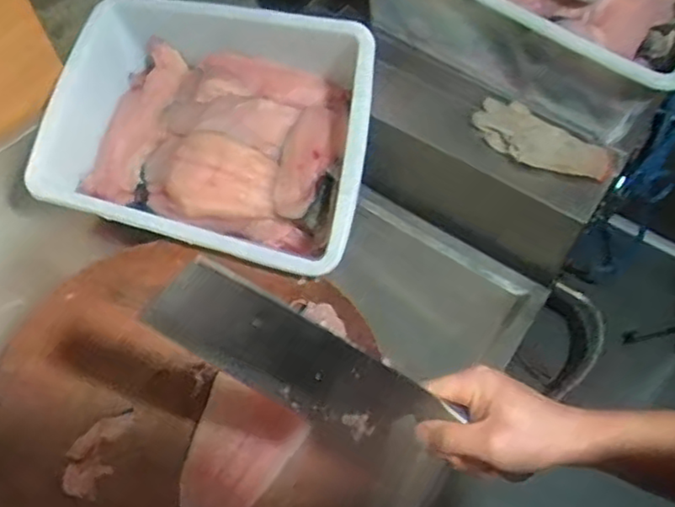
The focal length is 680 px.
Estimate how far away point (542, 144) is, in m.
0.913
